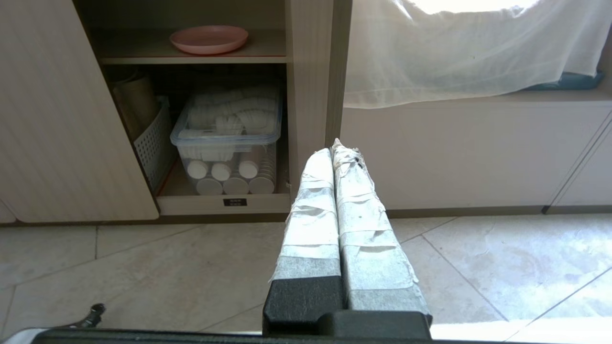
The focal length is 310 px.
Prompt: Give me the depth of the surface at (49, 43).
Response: 60.4 cm

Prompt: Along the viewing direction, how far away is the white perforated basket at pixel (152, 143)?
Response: 94.5 cm

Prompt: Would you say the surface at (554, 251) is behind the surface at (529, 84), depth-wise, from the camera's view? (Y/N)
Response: Y

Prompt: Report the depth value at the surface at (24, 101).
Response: 67.7 cm

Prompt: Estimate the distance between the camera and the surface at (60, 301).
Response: 78.3 cm

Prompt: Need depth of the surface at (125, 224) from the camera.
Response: 98.1 cm

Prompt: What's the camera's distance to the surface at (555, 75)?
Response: 75.9 cm

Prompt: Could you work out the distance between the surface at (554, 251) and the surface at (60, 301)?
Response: 139.0 cm

